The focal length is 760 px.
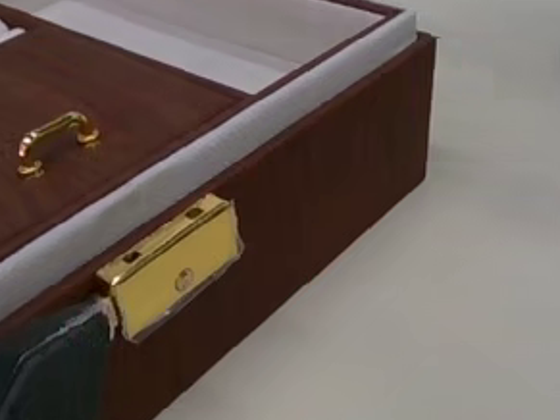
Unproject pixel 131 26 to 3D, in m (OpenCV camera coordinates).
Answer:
(-0.054, -0.068, 0.286)

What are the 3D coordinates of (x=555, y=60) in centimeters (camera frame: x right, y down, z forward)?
(11.3, -6.1, 31.1)

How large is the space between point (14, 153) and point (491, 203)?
0.470ft

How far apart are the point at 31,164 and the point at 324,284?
88 millimetres

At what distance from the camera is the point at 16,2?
0.955 ft

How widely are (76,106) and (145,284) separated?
1.97 inches

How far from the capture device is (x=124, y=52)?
0.656 ft

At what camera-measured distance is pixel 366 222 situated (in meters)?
0.227

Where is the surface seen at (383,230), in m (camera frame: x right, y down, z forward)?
(0.031, 0.006, 0.229)

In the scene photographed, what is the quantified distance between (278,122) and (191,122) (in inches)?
0.85

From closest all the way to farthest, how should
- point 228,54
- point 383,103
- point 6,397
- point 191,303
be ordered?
point 6,397 → point 191,303 → point 383,103 → point 228,54

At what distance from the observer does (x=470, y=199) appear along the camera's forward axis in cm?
23.9

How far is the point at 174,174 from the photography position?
0.522 feet

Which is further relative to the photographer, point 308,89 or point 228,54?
point 228,54

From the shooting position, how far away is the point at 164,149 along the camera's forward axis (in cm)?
16.1

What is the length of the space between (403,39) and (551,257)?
75 millimetres

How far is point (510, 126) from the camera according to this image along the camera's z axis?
0.895ft

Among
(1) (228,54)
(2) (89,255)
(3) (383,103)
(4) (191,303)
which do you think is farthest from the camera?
(1) (228,54)

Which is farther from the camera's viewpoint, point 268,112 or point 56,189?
point 268,112

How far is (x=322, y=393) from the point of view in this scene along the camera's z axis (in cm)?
17.9

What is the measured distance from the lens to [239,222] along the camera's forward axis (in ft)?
0.578

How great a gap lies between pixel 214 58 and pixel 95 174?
0.372 ft

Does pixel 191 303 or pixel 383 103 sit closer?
pixel 191 303
